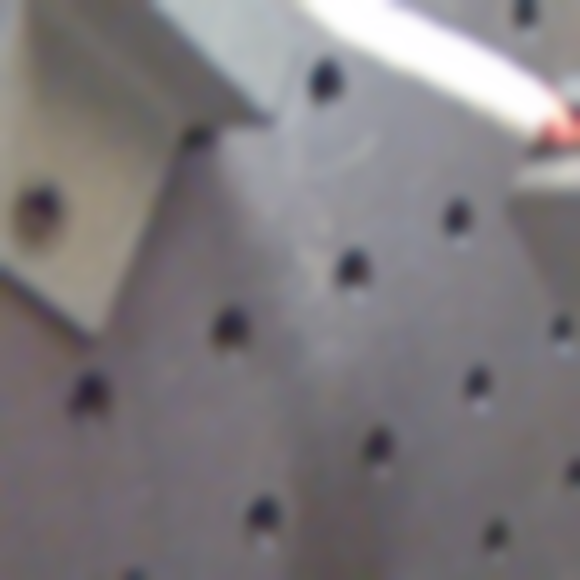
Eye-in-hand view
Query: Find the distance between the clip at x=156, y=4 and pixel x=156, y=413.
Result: 5.2 centimetres.
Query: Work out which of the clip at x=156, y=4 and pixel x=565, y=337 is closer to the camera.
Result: The clip at x=156, y=4.
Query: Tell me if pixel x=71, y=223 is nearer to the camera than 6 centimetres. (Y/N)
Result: N.
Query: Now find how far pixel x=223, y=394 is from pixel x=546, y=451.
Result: 7.6 centimetres.
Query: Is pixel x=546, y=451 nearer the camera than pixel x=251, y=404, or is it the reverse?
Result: Pixel x=251, y=404.
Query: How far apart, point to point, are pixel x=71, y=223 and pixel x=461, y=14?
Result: 8.0 centimetres.
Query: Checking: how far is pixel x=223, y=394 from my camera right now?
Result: 15.5 centimetres.
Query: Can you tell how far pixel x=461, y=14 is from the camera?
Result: 17.7 centimetres.
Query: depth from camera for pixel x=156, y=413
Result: 14.9 centimetres.
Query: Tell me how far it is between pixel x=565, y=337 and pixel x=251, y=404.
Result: 7.6 centimetres.
